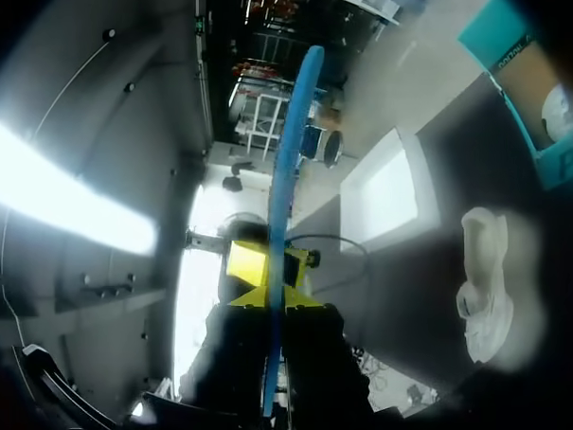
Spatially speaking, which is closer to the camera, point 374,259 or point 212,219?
point 374,259

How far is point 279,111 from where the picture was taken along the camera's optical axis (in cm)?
370.0

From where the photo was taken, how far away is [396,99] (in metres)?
1.610

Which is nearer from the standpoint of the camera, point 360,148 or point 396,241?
point 396,241

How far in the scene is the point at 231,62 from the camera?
11.014 ft

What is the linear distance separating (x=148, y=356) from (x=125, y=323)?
178.1 centimetres

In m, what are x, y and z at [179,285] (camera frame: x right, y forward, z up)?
(-2.556, 4.109, -1.712)

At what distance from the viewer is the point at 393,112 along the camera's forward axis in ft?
5.494

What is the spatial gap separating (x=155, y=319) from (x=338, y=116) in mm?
6085

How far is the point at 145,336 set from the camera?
11.186ft

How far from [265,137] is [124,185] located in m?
3.337

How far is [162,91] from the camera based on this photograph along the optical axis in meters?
2.339

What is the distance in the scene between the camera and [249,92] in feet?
9.584

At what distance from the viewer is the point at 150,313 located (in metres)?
3.690

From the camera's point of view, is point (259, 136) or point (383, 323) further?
point (259, 136)

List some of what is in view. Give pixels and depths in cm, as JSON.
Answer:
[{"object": "thin blue insole", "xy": [289, 171], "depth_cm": 8.2}]

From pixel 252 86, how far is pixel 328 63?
2.080 metres

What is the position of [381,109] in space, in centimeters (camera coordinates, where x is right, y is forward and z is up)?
(111.0, 189.5, 121.3)
